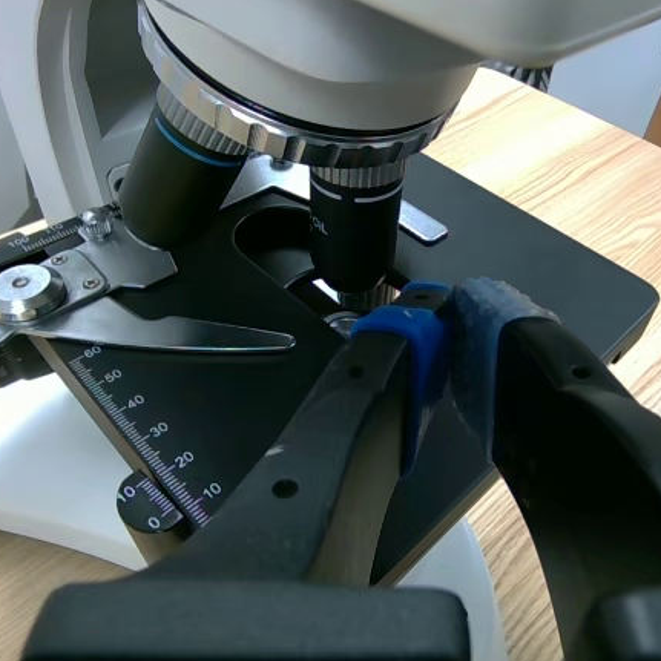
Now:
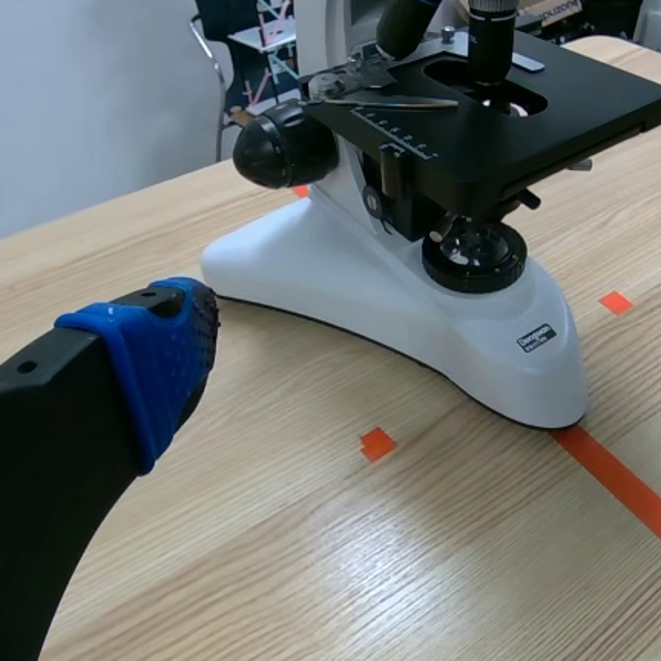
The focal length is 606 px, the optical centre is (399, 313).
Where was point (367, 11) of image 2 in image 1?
[132, 107]
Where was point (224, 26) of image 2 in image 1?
hidden
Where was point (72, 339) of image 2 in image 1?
on the gripper
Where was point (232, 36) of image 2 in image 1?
hidden
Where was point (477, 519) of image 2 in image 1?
out of view
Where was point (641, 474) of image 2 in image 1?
out of view
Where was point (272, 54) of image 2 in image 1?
hidden
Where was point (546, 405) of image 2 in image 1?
out of view
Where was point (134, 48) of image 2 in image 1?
out of view
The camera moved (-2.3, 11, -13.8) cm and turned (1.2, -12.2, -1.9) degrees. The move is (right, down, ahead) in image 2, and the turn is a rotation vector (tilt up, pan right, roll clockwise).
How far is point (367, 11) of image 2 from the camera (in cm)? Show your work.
Same point in image 1: (132, 107)
Lens distortion: small
Without the rotation = (132, 107) rotated by (-1.2, 12.2, 1.9) degrees = (282, 128)
Disparity in y = 128 - 11 = 117 px
Pixels from centre = 128 - 313 = -185 px
Depth = (focal length * move down - pixels from centre * move ahead) / disparity = (606 * 11 - (-185) * (-13.8)) / 117 = (6666 - 2553) / 117 = 4113 / 117 = 35.2 cm
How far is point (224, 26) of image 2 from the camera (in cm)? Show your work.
Same point in image 1: hidden, so can't triangulate
Depth by eye ~ 129.4 cm
